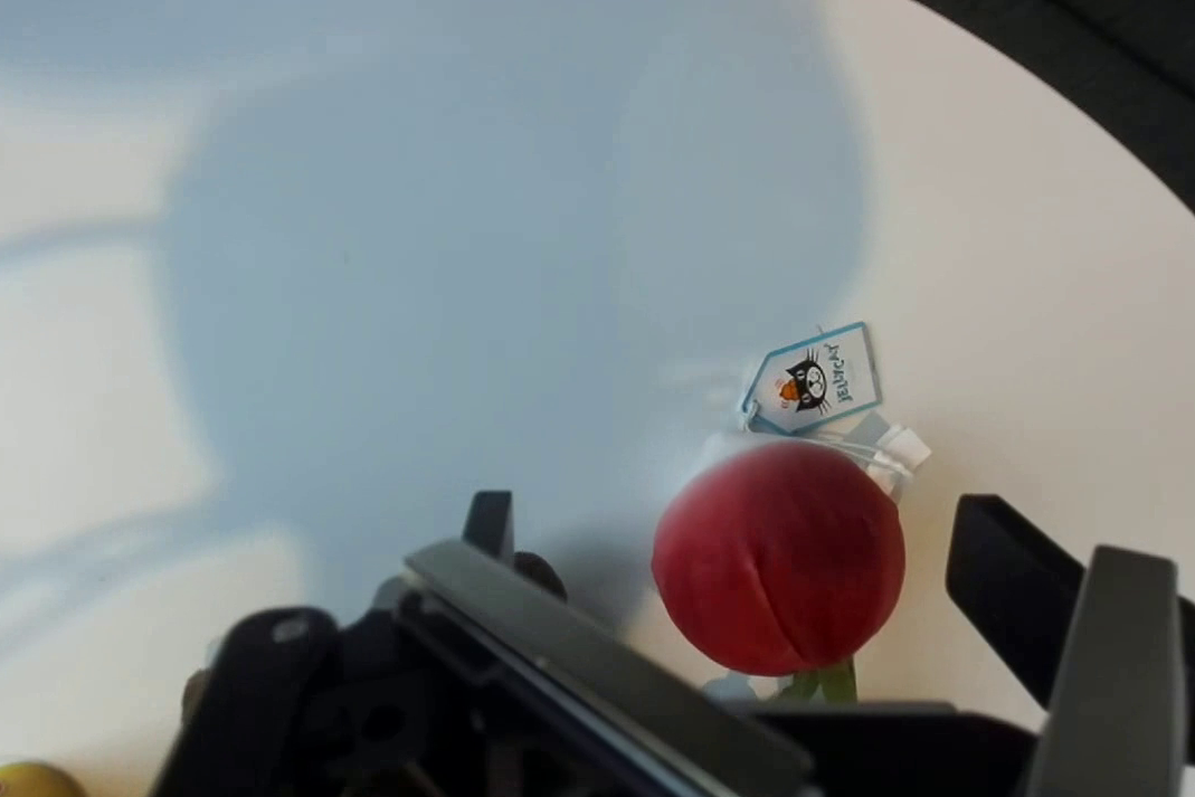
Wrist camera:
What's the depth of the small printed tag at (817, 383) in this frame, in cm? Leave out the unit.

29

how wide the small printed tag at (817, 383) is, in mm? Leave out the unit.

31

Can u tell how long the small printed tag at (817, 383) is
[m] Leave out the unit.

0.05

